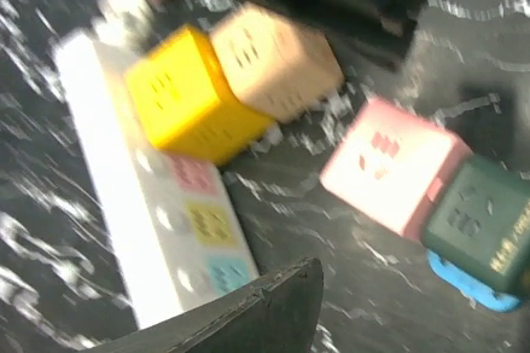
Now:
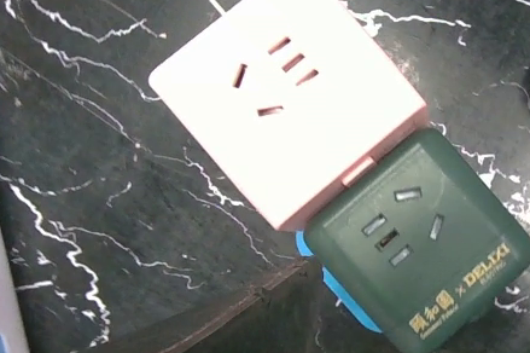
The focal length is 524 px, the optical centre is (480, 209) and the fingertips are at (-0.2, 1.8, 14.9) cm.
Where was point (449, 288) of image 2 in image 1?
[507, 235]
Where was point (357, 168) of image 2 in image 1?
[435, 188]
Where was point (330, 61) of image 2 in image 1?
[401, 136]
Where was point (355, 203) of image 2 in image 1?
[442, 209]
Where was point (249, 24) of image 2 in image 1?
[358, 135]
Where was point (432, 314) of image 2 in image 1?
[503, 257]
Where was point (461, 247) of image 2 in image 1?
[508, 212]
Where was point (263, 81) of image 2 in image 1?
[373, 160]
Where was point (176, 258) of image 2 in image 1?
[369, 306]
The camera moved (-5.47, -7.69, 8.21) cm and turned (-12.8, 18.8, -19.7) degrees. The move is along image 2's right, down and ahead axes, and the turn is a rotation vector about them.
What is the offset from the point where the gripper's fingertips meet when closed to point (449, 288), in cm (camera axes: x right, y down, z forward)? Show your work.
Same point in image 1: (507, 235)
Lens distortion: small
Without the rotation = (507, 235) rotated by (12.8, -18.8, 19.7) degrees = (343, 94)
Parallax in y = 94 - 288 = -194 px
Pixels from centre = 94 - 209 = -115 px
Depth = (focal length * move down - pixels from centre * move ahead) / parallax = (524 * (-7.69) - (-115) * 8.21) / (-194) = (-4029.56 - (-944.15)) / (-194) = -3085.41 / (-194) = 15.9 cm
Right of the camera = (x - centre x) * depth / focal length = (449 - 480) * 15.9 / 524 = -0.9 cm
Down from the camera = (y - centre y) * depth / focal length = (288 - 209) * 15.9 / 524 = 2.4 cm
From the fingertips = (right, down, depth) - fingertips = (-0.9, 2.4, 15.9) - (-0.2, 1.8, 14.9) = (-0.7, 0.6, 1.0) cm
Between the fingers? maybe
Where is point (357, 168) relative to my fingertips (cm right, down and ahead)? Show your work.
Same point in image 1: (435, 188)
Lens distortion: small
Without the rotation = (435, 188) rotated by (12.8, -18.8, 19.7) degrees = (281, 14)
Parallax in y = 14 - 168 = -154 px
Pixels from centre = 14 - 209 = -195 px
Depth = (focal length * move down - pixels from centre * move ahead) / parallax = (524 * (-7.69) - (-195) * 8.21) / (-154) = (-4029.56 - (-1600.95)) / (-154) = -2428.61 / (-154) = 15.8 cm
Right of the camera = (x - centre x) * depth / focal length = (357 - 480) * 15.8 / 524 = -3.7 cm
Down from the camera = (y - centre y) * depth / focal length = (168 - 209) * 15.8 / 524 = -1.2 cm
From the fingertips = (right, down, depth) - fingertips = (-3.7, -1.2, 15.8) - (-0.2, 1.8, 14.9) = (-3.5, -3.0, 0.9) cm
Between the fingers? no
